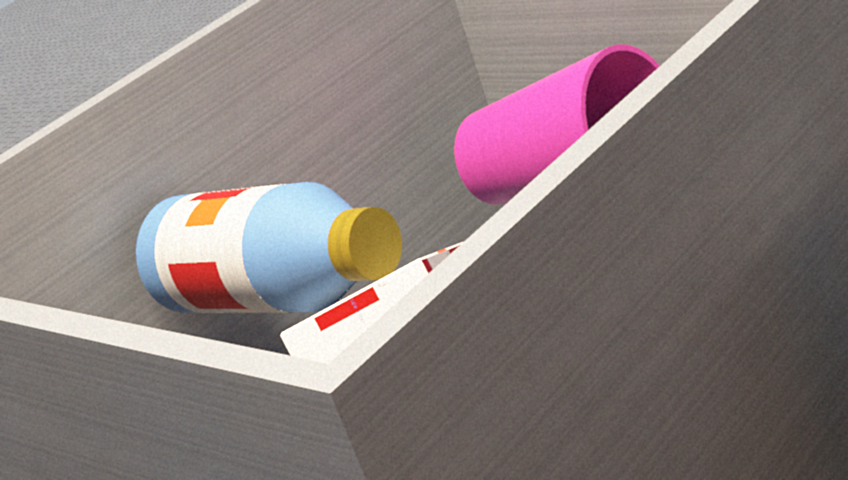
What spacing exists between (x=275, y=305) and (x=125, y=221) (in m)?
0.100

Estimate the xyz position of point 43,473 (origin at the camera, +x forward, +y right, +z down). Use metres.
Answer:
(0.512, -0.138, 0.085)

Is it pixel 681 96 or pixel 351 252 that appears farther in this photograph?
pixel 351 252

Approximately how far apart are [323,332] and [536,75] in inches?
11.22

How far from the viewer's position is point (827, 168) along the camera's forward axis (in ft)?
1.785

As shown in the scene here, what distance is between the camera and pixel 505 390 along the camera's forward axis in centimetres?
40.8

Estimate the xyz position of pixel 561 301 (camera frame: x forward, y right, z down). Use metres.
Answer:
(0.425, 0.041, 0.019)

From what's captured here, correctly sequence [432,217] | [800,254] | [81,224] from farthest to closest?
1. [432,217]
2. [81,224]
3. [800,254]

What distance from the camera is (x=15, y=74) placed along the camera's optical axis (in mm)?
4760

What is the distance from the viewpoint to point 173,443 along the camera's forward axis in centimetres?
43.0

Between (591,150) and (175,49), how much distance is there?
0.303 meters

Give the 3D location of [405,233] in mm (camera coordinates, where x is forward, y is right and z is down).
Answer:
(796, -10, -4)

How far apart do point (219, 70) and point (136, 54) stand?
3933 millimetres

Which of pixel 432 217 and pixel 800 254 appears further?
pixel 432 217

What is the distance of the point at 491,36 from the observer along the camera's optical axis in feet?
2.652

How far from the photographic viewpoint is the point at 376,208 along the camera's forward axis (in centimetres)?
57.7

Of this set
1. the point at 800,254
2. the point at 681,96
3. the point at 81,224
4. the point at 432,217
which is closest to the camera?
the point at 681,96

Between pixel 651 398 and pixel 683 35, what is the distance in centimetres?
30.7

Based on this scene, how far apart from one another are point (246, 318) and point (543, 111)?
182mm

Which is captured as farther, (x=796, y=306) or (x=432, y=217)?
(x=432, y=217)

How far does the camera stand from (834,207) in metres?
0.551

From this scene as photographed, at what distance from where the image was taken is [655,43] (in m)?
0.737

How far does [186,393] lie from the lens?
0.406 meters
